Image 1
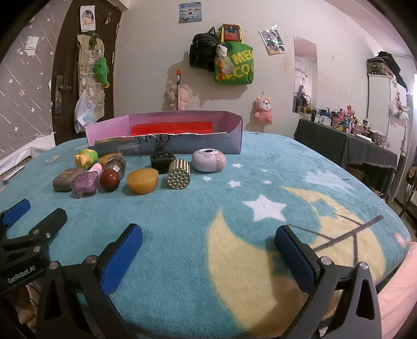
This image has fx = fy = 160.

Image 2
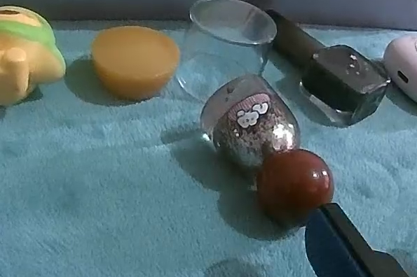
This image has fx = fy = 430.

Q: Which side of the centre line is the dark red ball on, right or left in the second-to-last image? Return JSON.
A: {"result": "left"}
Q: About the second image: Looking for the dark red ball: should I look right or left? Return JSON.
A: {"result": "right"}
